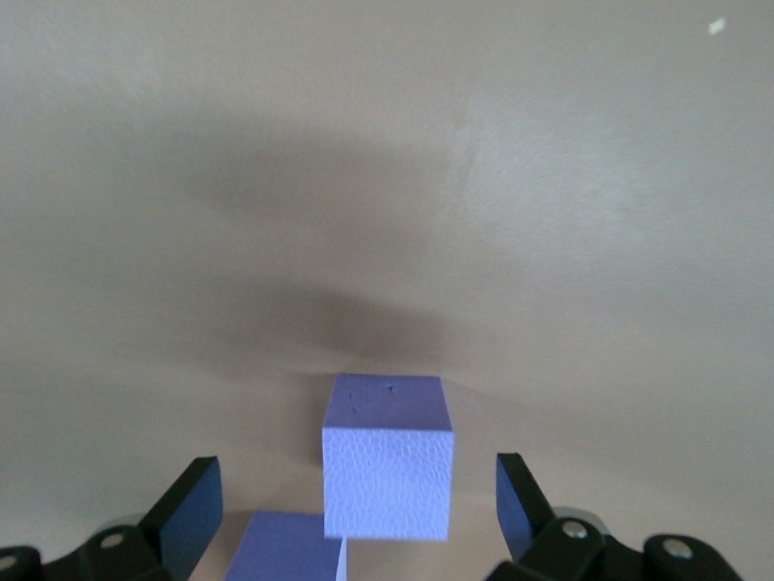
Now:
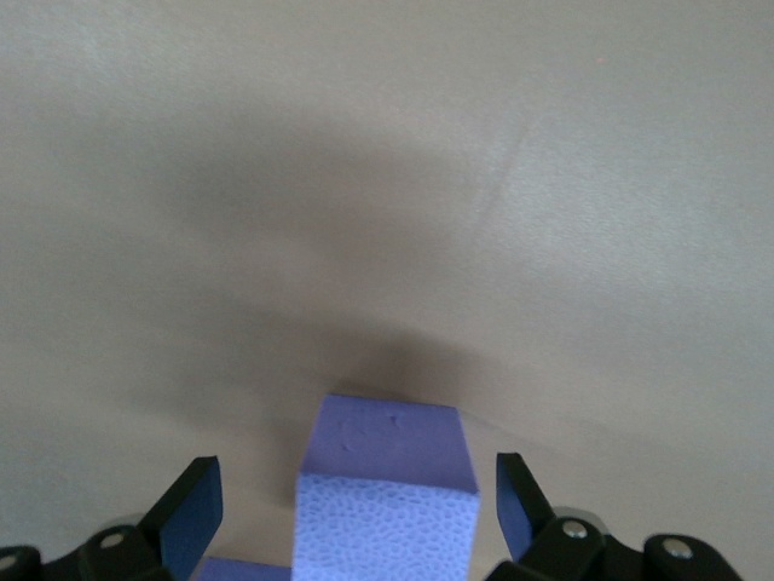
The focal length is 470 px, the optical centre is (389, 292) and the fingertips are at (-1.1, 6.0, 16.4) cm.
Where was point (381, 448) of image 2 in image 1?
[382, 409]
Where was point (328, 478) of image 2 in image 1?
[344, 430]
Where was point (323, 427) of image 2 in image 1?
[337, 398]
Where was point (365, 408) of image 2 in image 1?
[368, 382]
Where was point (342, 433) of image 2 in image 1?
[352, 401]
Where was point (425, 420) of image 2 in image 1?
[415, 388]
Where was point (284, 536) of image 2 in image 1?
[315, 490]
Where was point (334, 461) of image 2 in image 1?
[347, 421]
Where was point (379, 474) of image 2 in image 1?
[382, 426]
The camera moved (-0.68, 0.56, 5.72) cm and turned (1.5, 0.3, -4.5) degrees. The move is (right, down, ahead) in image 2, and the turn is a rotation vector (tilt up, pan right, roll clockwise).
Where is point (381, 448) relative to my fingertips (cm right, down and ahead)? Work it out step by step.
In image 1: (382, 409)
Lens distortion: small
With the camera's turn undone = (382, 409) rotated by (-1.5, -0.3, 4.5) degrees = (370, 421)
Shift in y = 421 - 448 = -27 px
Pixels from centre = 421 - 292 = 129 px
Depth = (focal length * move down - pixels from centre * move ahead) / shift = (470 * 0.56 - 129 * 5.72) / (-27) = (263.2 - 737.88) / (-27) = -474.68 / (-27) = 17.6 cm
Right of the camera = (x - centre x) * depth / focal length = (381 - 389) * 17.6 / 470 = -0.3 cm
Down from the camera = (y - centre y) * depth / focal length = (448 - 292) * 17.6 / 470 = 5.8 cm
Offset = (right, down, depth) - fingertips = (-0.3, 5.8, 17.6) - (-1.1, 6.0, 16.4) = (0.8, -0.2, 1.2) cm
If I closed now, would that point be between the fingertips? maybe
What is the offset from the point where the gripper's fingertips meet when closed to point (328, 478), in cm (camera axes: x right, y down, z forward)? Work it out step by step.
In image 1: (344, 430)
Lens distortion: small
With the camera's turn undone = (344, 430) rotated by (-1.5, -0.3, 4.5) degrees = (330, 439)
Shift in y = 439 - 478 = -39 px
Pixels from centre = 439 - 292 = 147 px
Depth = (focal length * move down - pixels from centre * move ahead) / shift = (470 * 0.56 - 147 * 5.72) / (-39) = (263.2 - 840.84) / (-39) = -577.64 / (-39) = 14.8 cm
Right of the camera = (x - centre x) * depth / focal length = (328 - 389) * 14.8 / 470 = -1.9 cm
Down from the camera = (y - centre y) * depth / focal length = (478 - 292) * 14.8 / 470 = 5.9 cm
Offset = (right, down, depth) - fingertips = (-1.9, 5.9, 14.8) - (-1.1, 6.0, 16.4) = (-0.8, -0.1, -1.6) cm
If I closed now, would that point be between the fingertips? yes
